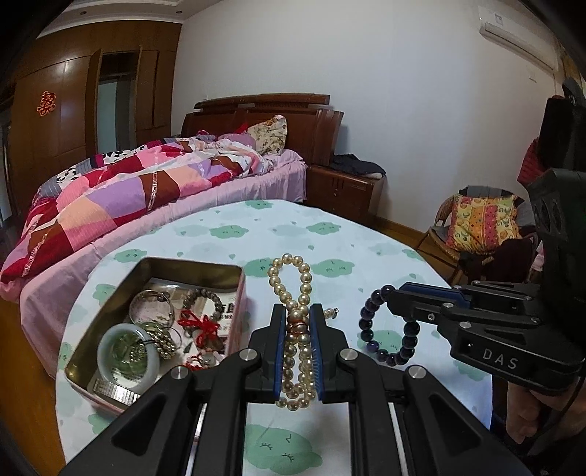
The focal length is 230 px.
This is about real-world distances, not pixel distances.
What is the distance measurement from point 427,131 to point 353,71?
0.798 meters

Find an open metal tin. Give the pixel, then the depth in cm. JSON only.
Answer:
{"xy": [234, 269], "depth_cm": 26.4}

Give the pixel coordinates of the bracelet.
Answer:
(368, 326)

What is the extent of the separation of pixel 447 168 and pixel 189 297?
1.906m

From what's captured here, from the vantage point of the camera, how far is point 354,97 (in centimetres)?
151.3

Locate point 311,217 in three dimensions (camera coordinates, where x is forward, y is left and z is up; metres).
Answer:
(0.479, -0.034, 0.075)

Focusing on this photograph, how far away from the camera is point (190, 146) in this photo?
138.4 cm

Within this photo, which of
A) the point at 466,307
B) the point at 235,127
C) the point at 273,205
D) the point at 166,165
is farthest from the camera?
the point at 235,127

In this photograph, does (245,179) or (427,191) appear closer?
(245,179)

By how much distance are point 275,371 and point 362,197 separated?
1.570 meters

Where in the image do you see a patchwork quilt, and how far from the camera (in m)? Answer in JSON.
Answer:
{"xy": [128, 190], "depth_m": 0.705}

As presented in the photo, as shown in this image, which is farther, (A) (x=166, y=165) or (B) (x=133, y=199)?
(A) (x=166, y=165)

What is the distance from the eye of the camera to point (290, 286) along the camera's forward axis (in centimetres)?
30.4

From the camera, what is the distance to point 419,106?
4.238 ft

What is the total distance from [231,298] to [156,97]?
11.902 ft

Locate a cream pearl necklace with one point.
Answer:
[289, 273]

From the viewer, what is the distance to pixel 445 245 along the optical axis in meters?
0.887

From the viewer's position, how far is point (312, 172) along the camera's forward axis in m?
1.629

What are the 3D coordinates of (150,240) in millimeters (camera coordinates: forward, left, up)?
(354, 267, 22)

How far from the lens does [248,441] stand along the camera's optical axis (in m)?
0.132

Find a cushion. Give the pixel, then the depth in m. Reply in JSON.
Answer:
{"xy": [483, 223], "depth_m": 0.798}

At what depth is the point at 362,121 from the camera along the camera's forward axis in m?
1.589
